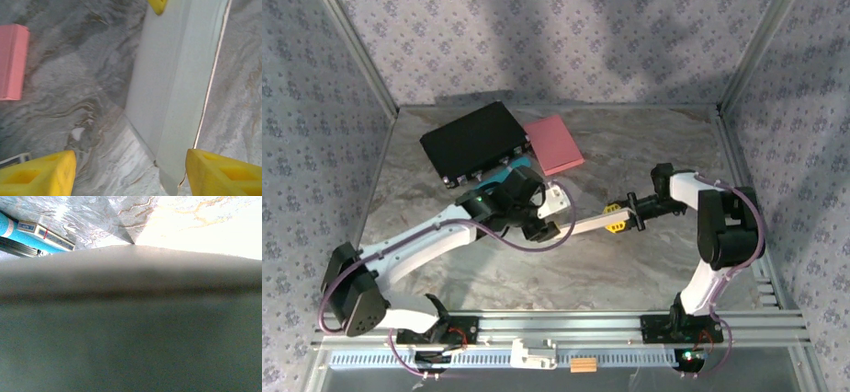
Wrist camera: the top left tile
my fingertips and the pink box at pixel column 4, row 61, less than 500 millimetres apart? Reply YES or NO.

YES

